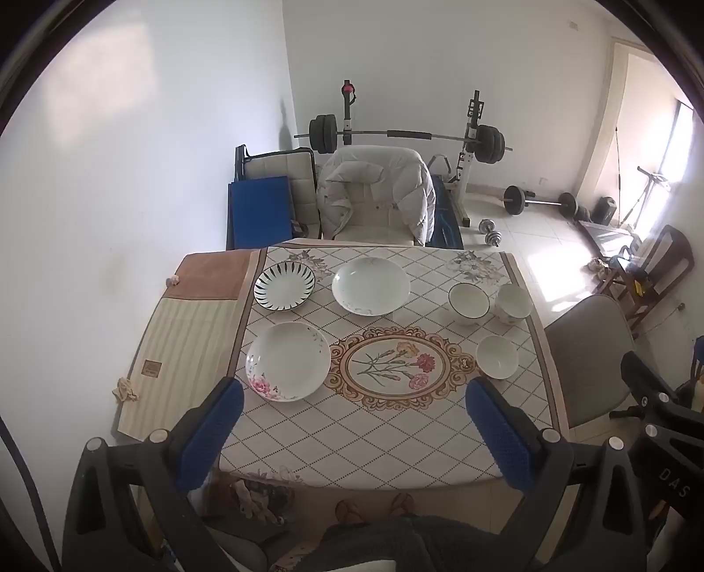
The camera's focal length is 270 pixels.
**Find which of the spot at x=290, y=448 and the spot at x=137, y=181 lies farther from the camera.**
the spot at x=137, y=181

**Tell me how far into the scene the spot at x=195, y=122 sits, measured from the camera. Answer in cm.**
77.7 cm

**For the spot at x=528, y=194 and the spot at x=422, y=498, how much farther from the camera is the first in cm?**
130.9 cm

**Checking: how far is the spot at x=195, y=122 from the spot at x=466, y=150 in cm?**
195.0 cm

